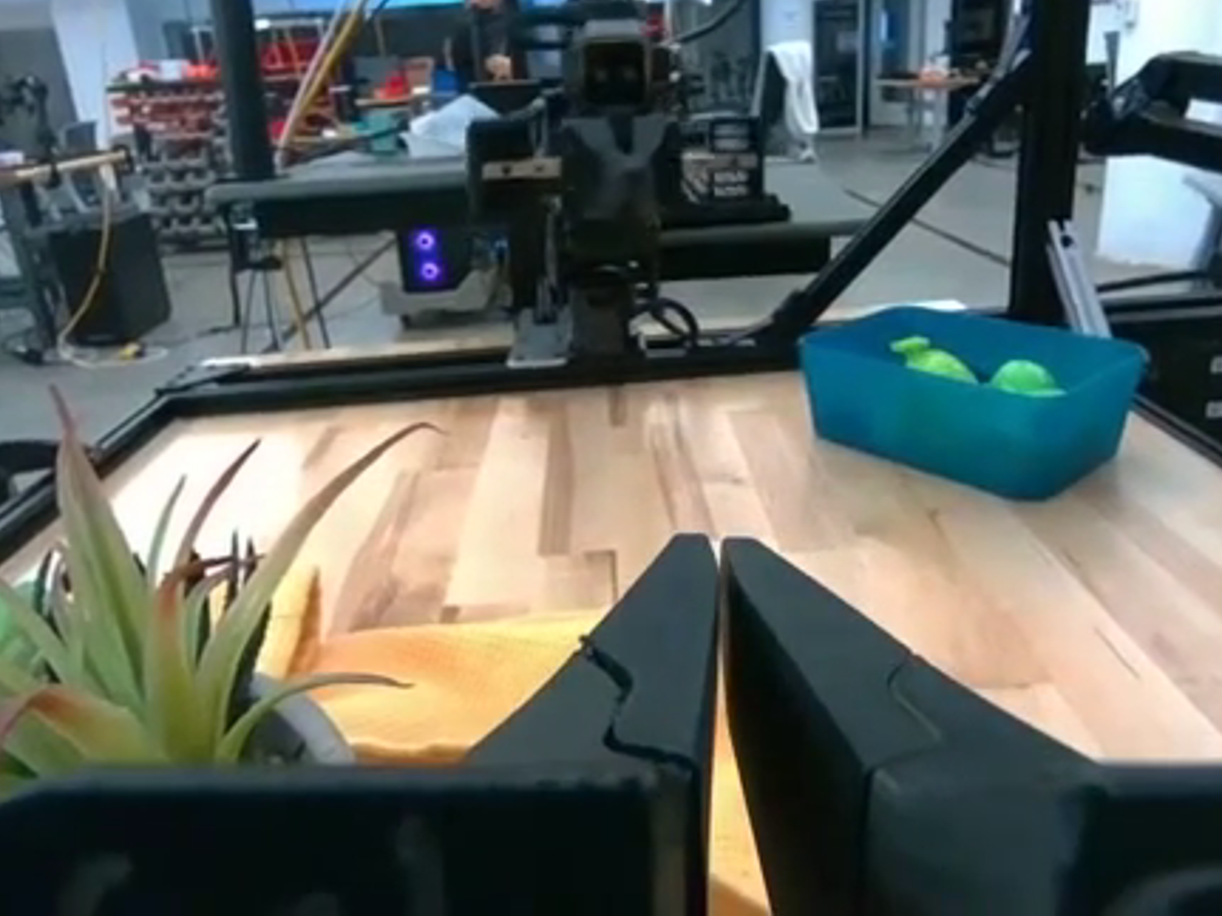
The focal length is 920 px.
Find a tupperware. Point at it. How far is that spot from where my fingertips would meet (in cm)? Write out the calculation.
Where the fingertips would meet: pixel (716, 569), depth ~ 11.0 cm
Tupperware: pixel (971, 398), depth ~ 55.6 cm
Forward = object depth - fingertip depth = 55.6 - 11.0 = 44.6 cm
Right of the fingertips ~ 19.6 cm
Down from the fingertips ~ -2.5 cm
Distance = sqrt(forward**2 + right**2 + down**2) = sqrt(44.6**2 + 19.6**2 + (-2.5)**2) = 48.8 cm
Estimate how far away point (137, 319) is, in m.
3.575
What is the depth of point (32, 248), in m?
3.445
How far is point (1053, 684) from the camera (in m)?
0.407
